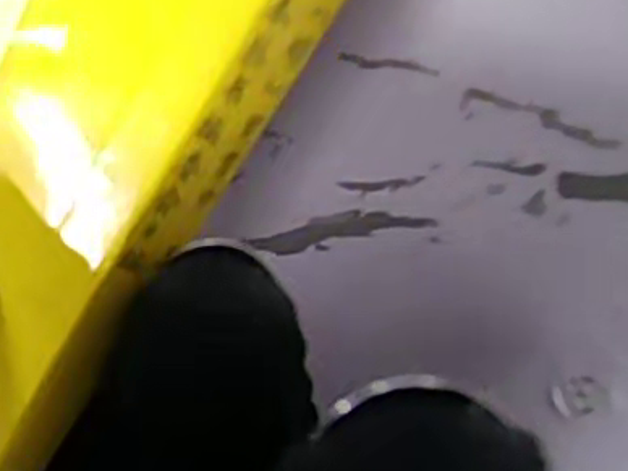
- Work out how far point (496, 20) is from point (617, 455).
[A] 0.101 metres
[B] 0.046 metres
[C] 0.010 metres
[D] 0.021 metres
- [B]
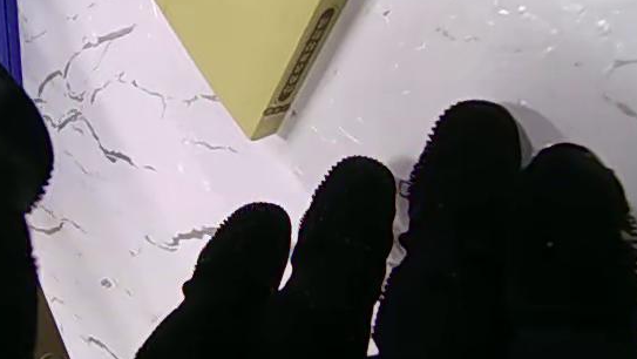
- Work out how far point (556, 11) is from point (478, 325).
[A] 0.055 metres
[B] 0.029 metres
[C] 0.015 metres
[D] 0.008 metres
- [A]
